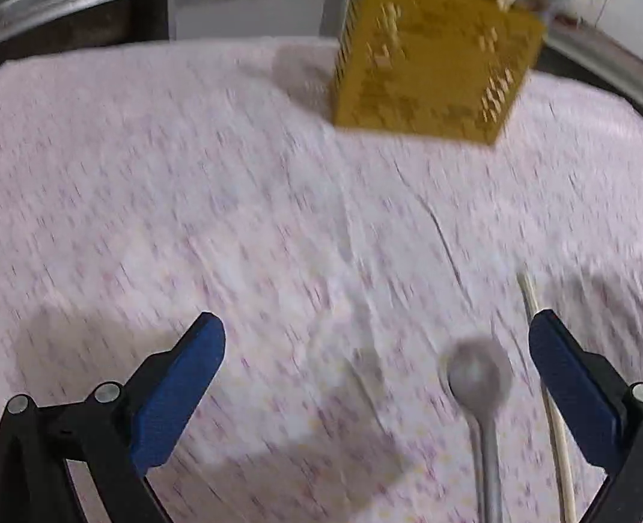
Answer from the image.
> the spot at (564, 42) further from lens than the spot at (381, 193)
True or false?
true
> the spot at (303, 348) further from lens than the spot at (532, 214)
True or false?
false
> the spot at (122, 265) further from lens than the spot at (398, 412)
True or false?
true
> Find the distance between the spot at (541, 286) and the camera. [centimetres]
21.3 centimeters
> how far between the spot at (541, 286) and the spot at (532, 214)
[centimetres]
7.1 centimeters
